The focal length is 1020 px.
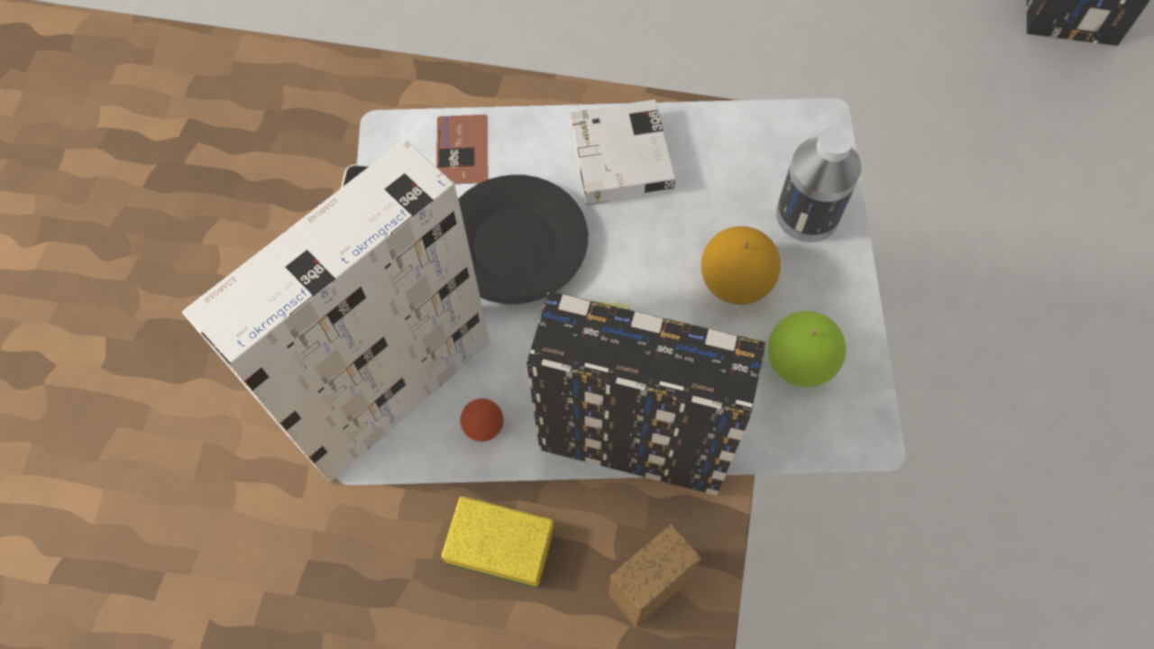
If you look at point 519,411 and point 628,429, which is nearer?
point 628,429

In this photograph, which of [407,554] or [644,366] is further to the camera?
[407,554]

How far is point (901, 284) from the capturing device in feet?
6.713

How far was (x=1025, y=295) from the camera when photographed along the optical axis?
203.3 cm

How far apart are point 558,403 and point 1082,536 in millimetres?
1416

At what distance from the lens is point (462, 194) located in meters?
1.035

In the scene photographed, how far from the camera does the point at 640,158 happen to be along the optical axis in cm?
103.7

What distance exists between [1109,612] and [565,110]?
137.2 cm

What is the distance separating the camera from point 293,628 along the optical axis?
2.874 feet

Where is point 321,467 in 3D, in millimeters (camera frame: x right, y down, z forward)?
(-222, 124, 890)

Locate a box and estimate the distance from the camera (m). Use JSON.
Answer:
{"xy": [352, 310], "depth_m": 0.741}

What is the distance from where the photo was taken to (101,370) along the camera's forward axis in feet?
3.206

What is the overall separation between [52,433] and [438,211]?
481 mm

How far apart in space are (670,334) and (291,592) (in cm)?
41.2

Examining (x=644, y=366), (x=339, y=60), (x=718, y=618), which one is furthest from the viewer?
(x=339, y=60)

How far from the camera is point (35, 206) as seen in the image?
105.3 cm

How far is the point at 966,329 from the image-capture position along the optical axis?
6.574ft

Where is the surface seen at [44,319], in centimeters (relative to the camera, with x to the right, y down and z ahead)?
(-52.1, -0.5, 100.0)
